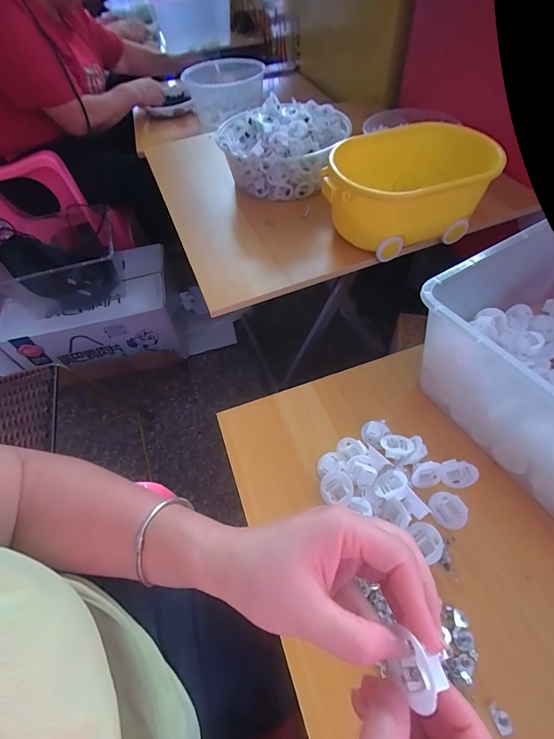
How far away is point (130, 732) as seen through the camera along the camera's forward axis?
22.3 cm

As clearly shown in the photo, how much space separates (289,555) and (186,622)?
9.36 inches

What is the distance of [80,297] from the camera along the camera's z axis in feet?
3.432

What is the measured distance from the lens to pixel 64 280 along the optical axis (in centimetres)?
102.4

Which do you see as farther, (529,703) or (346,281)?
(346,281)

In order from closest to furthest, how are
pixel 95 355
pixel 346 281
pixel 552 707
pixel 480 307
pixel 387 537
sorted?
1. pixel 387 537
2. pixel 552 707
3. pixel 480 307
4. pixel 346 281
5. pixel 95 355

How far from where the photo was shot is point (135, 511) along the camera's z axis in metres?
0.232

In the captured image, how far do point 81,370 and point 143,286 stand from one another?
339mm

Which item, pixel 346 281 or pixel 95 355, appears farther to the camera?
pixel 95 355

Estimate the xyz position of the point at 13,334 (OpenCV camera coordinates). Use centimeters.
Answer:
(-79.8, -10.5, 102.1)

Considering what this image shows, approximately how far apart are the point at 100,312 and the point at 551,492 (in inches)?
43.56

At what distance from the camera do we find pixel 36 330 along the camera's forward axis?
102.0 cm

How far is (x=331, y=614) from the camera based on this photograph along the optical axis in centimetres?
16.8

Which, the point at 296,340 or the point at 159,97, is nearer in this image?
the point at 296,340

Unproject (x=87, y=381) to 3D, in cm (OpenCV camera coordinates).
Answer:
(-62.8, 4.0, 112.0)

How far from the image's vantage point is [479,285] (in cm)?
37.5

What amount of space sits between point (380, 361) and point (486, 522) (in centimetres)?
20.9

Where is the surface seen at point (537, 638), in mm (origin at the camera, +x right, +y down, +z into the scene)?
(216, 223, 281)

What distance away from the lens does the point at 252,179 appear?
26.35 inches

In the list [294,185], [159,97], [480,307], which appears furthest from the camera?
[159,97]

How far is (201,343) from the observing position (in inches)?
46.81

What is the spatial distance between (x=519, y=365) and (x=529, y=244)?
0.695 ft
